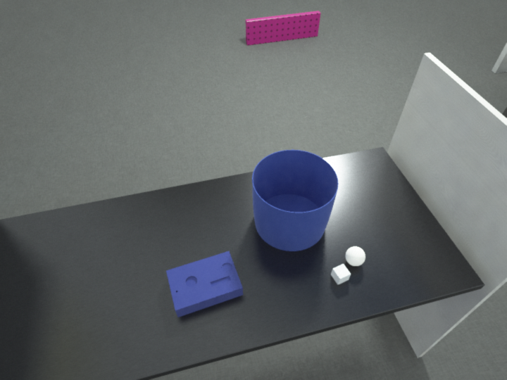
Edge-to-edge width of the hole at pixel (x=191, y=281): 32 millimeters
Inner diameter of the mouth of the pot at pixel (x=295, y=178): 242 millimeters
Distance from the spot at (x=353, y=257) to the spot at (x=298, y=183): 311 millimeters
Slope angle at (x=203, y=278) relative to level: 0°
